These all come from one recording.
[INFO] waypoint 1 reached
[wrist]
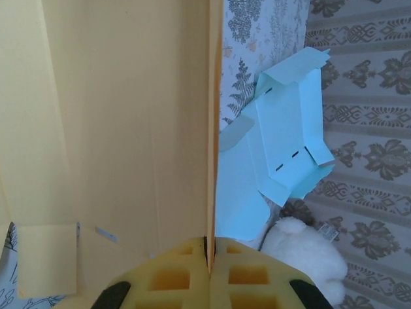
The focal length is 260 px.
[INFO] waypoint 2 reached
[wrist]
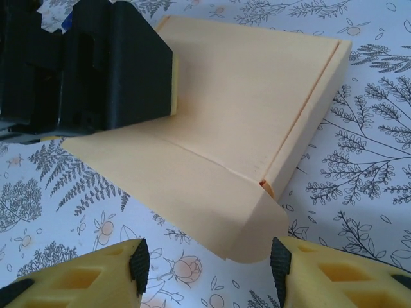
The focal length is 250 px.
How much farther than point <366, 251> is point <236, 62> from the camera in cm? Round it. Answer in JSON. {"value_cm": 3}
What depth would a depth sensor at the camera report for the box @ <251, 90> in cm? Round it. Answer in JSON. {"value_cm": 15}
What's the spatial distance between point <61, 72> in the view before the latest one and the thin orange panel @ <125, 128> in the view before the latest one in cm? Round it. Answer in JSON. {"value_cm": 6}
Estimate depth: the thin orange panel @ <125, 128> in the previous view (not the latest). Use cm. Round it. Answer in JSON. {"value_cm": 15}
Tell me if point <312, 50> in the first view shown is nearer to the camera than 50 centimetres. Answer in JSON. {"value": true}
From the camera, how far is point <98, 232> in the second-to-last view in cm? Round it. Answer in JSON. {"value_cm": 19}
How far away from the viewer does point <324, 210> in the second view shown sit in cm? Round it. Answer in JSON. {"value_cm": 15}
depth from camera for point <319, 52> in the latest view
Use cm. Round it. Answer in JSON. {"value_cm": 15}
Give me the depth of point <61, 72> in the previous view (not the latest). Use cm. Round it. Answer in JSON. {"value_cm": 16}
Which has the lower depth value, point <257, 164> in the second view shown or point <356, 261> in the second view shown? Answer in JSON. {"value": "point <356, 261> in the second view shown"}
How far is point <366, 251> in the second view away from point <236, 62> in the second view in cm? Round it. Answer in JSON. {"value_cm": 13}
